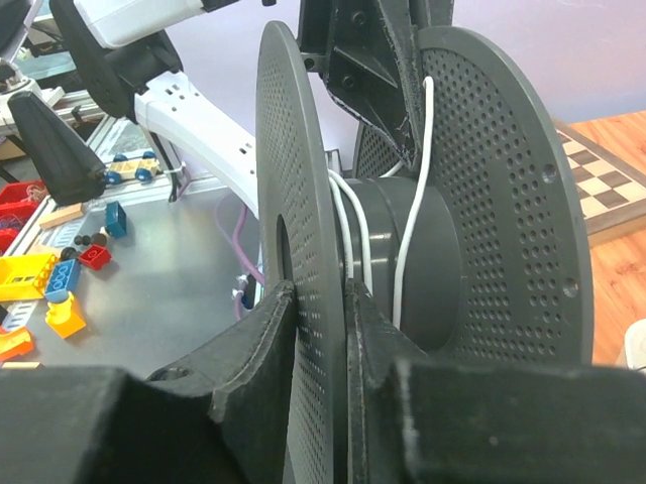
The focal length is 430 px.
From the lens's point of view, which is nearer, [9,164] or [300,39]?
[300,39]

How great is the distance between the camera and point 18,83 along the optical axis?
113.3 centimetres

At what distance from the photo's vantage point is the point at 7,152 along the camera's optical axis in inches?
104.24

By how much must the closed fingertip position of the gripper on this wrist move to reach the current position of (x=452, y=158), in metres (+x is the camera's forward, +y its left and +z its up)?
(0.007, -0.050, 0.047)

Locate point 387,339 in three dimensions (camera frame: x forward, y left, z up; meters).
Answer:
(0.091, -0.014, -0.021)

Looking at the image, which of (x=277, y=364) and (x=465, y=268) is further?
(x=465, y=268)

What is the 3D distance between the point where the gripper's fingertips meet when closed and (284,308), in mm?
34

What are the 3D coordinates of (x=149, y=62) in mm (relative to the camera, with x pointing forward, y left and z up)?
(469, 187, 195)

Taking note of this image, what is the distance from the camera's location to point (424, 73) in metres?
0.172

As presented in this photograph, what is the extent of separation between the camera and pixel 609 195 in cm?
54.7

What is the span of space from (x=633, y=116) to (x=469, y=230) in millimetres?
745

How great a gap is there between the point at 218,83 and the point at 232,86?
0.074 feet

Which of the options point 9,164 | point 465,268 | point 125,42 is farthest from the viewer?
point 9,164

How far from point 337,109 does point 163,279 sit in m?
0.397

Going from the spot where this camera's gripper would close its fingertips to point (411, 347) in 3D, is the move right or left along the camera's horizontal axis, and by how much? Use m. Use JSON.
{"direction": "right", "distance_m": 0.020}

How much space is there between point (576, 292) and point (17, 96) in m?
0.903

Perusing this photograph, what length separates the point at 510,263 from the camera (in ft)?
0.436

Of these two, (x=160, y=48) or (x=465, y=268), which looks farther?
(x=160, y=48)

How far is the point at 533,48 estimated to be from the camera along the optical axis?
0.675 metres

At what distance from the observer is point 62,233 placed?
76.5cm

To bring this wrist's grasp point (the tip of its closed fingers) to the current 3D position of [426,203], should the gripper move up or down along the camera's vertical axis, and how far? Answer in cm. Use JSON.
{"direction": "up", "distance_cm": 3.2}

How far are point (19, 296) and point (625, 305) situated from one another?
0.802 metres

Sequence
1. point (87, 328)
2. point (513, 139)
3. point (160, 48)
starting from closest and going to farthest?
point (513, 139) → point (160, 48) → point (87, 328)

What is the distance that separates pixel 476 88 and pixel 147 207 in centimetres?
73.0

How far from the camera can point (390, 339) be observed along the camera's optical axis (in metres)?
0.091

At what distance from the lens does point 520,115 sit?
123 millimetres

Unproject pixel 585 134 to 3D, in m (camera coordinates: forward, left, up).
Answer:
(0.692, -0.430, 0.176)
